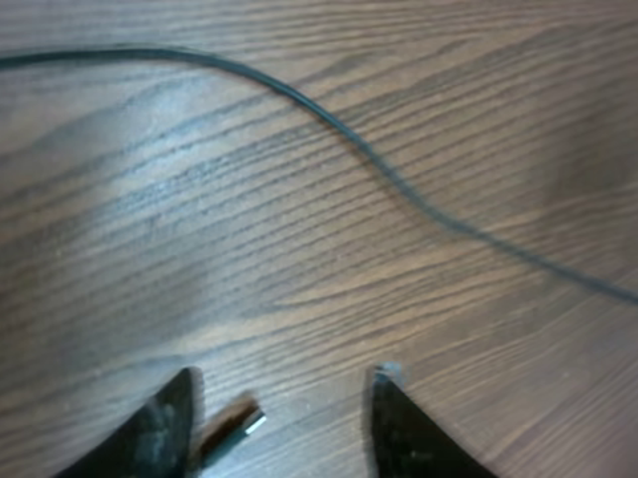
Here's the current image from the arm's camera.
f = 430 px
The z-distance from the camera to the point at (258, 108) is 21.4 cm.
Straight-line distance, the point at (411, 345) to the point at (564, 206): 16.1 cm.
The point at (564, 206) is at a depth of 33.0 cm.
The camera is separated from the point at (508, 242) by 30.8 cm.
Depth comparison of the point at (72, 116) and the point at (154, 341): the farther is the point at (154, 341).
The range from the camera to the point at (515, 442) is 34.2 cm.
